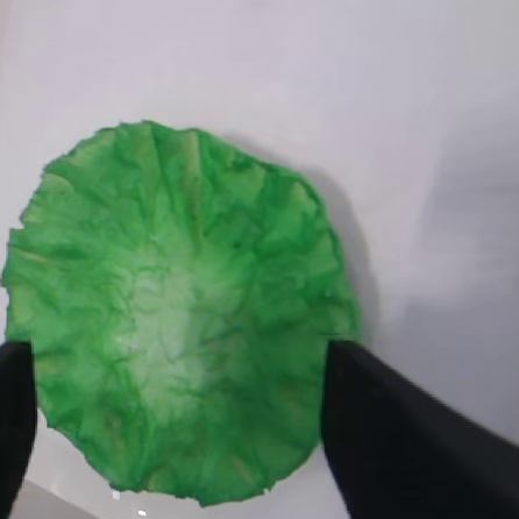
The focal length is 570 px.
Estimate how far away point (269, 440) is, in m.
0.168
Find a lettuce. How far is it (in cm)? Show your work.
Location: (177, 355)
Opposite edges: (110, 483), (235, 148)
Size in pixels = sqrt((235 - 110)^2 + (483 - 148)^2) = 358 px
Actual size ≈ 10.8 cm
Distance from the camera = focal length * actual size / size in pixels = 570 * 10.8 / 358 = 17.2 cm
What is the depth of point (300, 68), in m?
0.183
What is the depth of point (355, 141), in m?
0.179
